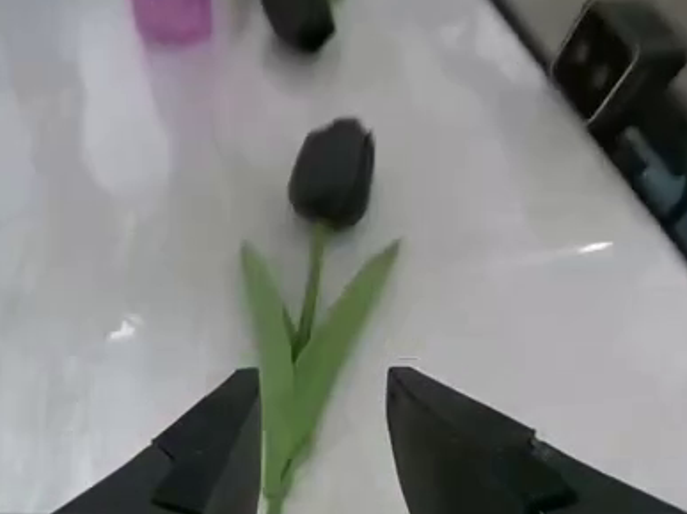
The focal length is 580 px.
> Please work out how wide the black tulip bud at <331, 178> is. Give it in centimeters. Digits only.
3.1
